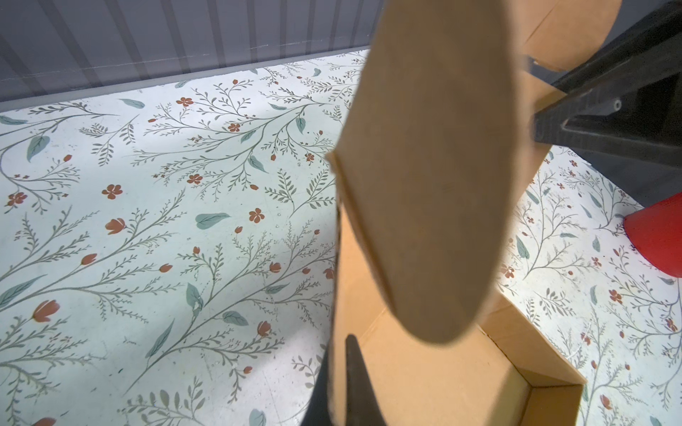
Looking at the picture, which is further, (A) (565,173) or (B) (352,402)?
(A) (565,173)

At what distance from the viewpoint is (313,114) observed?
37.0 cm

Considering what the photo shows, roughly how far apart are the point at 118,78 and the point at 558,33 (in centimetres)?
48.6

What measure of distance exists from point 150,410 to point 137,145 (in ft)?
0.824

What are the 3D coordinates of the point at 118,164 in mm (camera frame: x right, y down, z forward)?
(-242, -49, 260)

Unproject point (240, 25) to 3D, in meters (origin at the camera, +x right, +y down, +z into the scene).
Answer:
(-0.159, -0.278, 0.378)

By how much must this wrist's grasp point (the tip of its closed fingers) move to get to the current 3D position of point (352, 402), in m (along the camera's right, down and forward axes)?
(0.004, -0.004, -0.031)

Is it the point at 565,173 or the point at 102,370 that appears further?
the point at 565,173

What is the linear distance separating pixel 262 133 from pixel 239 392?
0.901 feet

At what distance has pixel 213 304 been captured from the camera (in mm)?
215

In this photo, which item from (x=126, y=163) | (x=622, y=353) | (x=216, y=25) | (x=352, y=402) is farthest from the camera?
(x=216, y=25)

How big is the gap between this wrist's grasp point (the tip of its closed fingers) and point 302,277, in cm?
15.5

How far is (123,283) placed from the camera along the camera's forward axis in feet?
0.680

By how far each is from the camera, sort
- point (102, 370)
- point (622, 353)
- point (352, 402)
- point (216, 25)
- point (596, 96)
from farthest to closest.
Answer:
1. point (216, 25)
2. point (622, 353)
3. point (102, 370)
4. point (596, 96)
5. point (352, 402)

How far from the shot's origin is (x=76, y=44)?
291mm

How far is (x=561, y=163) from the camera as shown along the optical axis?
45.8 centimetres

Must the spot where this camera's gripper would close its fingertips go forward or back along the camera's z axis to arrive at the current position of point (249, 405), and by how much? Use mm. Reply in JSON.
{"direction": "forward", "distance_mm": 92}

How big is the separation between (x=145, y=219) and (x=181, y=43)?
0.267m

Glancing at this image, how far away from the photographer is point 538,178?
420 mm

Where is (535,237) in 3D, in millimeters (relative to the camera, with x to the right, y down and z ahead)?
(281, 33, 346)

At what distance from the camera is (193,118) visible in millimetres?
313

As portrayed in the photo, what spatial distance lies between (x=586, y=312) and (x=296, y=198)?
1.269 ft

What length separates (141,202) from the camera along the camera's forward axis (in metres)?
0.245

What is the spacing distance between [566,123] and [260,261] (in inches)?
10.06

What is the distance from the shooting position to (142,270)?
0.215m

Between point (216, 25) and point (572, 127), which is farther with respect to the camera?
point (216, 25)

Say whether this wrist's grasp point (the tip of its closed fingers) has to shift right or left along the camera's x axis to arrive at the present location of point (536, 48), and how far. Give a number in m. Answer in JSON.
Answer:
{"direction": "right", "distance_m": 0.107}
